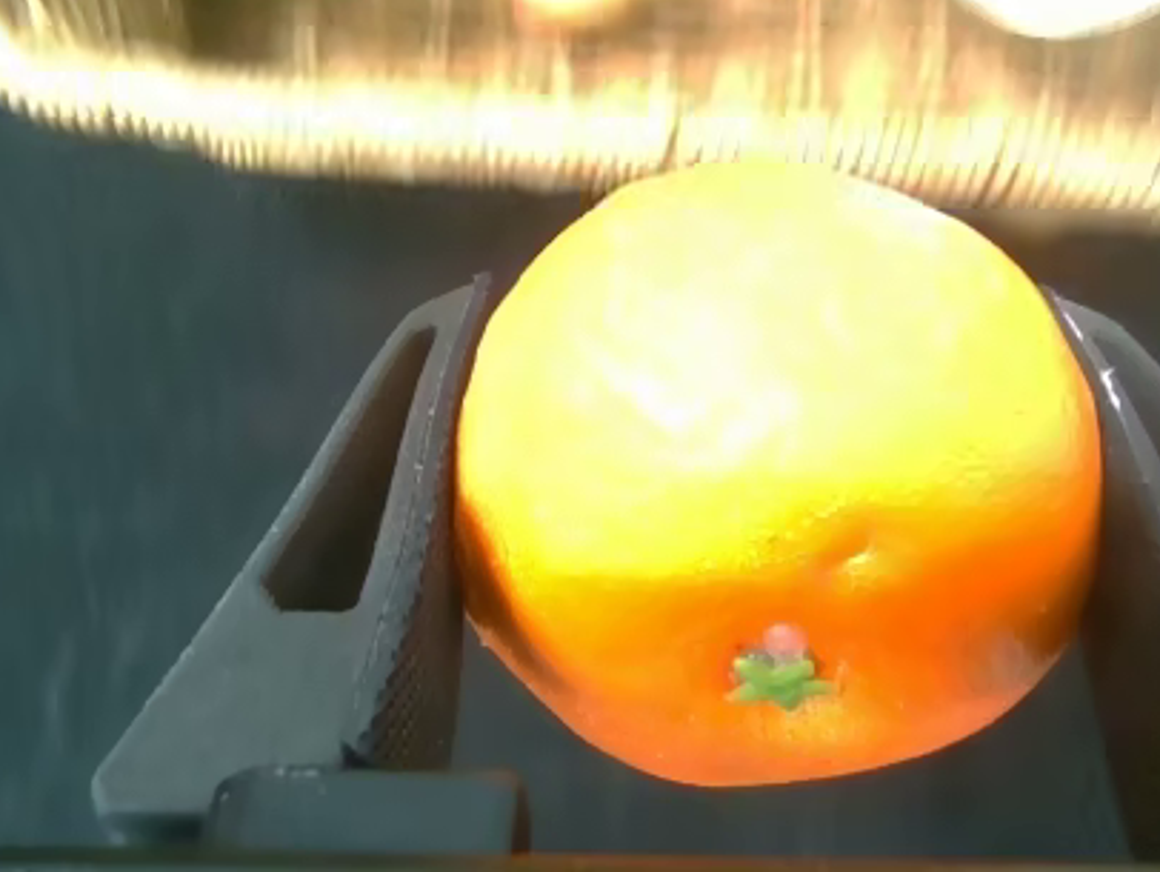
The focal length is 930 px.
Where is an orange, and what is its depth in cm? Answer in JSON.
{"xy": [781, 438], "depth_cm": 8.5}
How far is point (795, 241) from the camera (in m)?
0.097
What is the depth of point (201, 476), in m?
0.235
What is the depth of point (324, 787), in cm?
6.9
